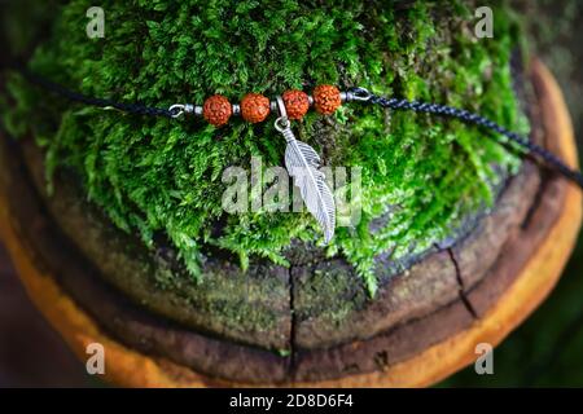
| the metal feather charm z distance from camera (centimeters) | 21.4 |
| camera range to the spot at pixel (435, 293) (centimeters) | 23.4 |
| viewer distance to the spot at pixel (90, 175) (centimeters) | 23.2 |
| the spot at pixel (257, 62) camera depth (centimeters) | 21.9 |
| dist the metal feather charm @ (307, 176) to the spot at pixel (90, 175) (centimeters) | 5.6 |
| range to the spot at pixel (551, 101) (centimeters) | 26.9 |
